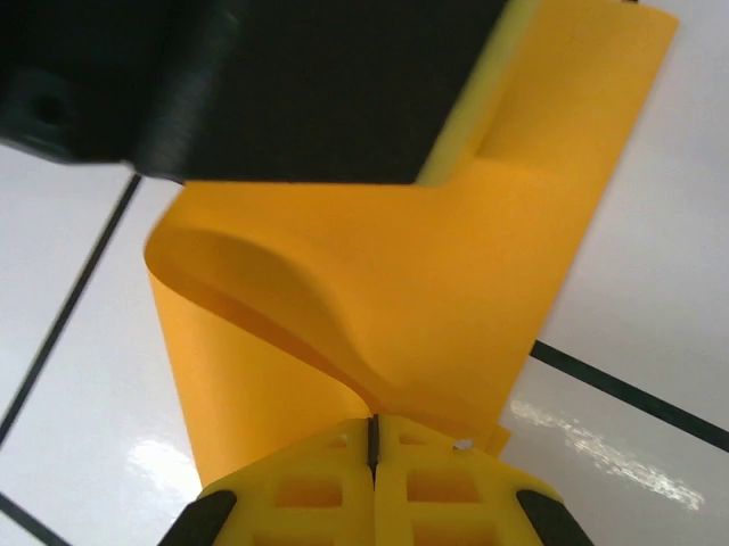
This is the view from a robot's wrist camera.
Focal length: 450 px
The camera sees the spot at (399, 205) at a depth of 11 centimeters.
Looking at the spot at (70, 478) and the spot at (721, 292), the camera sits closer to the spot at (721, 292).
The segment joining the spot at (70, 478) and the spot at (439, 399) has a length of 10 centimeters.
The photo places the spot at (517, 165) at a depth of 11 centimeters.
